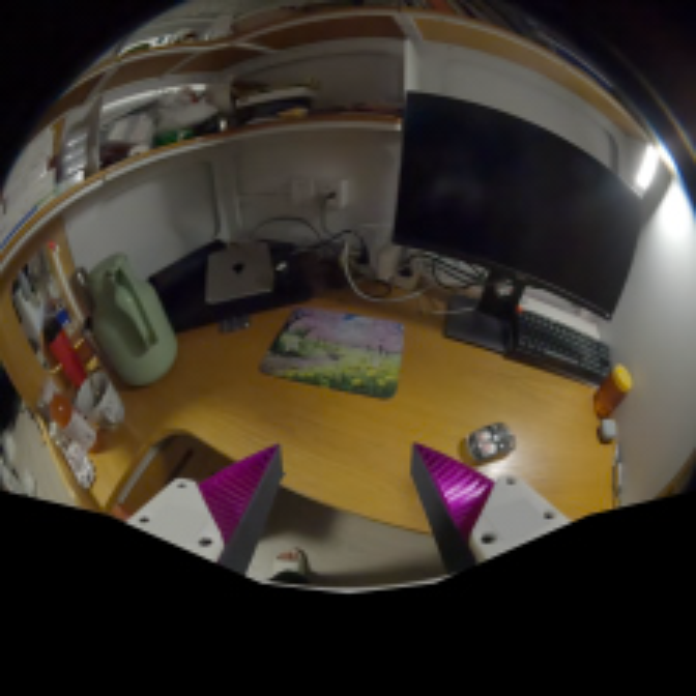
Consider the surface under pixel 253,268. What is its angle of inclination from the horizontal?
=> 6 degrees
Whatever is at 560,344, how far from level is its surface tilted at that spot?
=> 14 degrees
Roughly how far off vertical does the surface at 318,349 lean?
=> 90 degrees
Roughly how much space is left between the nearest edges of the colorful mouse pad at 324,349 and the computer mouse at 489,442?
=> 15.4 cm
